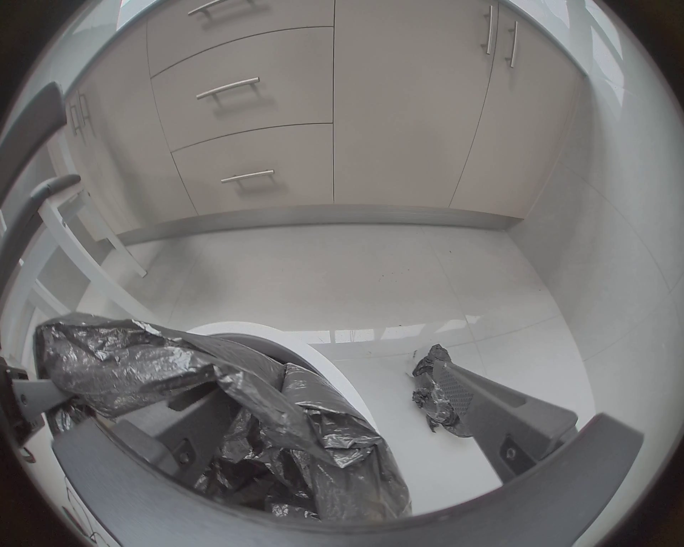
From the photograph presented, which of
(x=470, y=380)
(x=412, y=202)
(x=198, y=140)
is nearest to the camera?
(x=470, y=380)

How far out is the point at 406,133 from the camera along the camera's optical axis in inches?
14.53

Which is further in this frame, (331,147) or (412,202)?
(412,202)

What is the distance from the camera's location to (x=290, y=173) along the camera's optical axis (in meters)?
0.44

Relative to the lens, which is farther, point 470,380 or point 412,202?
point 412,202

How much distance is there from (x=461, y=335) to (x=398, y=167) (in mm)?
457

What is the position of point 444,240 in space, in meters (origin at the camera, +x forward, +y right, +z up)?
(0.606, 0.370, 0.118)

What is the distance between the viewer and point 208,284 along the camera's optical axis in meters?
0.47

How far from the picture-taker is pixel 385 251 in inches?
22.16

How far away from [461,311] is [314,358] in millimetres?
450

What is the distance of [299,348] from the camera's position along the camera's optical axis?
137mm

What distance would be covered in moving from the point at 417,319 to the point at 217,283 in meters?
0.55

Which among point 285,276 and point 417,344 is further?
point 285,276

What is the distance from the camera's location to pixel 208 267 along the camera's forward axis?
0.51 m

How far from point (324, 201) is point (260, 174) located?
0.19m

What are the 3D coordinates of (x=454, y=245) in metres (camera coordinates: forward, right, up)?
(0.593, 0.401, 0.101)

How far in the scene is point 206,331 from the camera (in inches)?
5.61

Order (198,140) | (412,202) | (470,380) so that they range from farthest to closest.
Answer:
(412,202)
(198,140)
(470,380)

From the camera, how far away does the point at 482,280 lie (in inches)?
19.49

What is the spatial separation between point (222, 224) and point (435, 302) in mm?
759

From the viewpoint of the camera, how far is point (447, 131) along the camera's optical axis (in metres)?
0.35

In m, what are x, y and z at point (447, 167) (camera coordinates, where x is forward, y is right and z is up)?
(0.432, 0.298, 0.298)

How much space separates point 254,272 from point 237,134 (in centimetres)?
37.0
